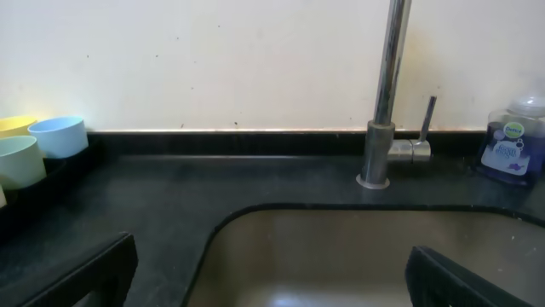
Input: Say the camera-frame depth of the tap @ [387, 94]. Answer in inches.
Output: Roughly 15.3 in from the viewpoint.
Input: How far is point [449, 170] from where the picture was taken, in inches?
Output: Depth: 18.8 in.
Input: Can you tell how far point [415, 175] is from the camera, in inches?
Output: I'd say 18.2 in.
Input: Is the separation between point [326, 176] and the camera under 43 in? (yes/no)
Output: yes
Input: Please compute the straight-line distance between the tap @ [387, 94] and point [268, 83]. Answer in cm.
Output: About 20.2 cm, straight-line.
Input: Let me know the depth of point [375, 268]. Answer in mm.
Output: 401 mm, roughly.
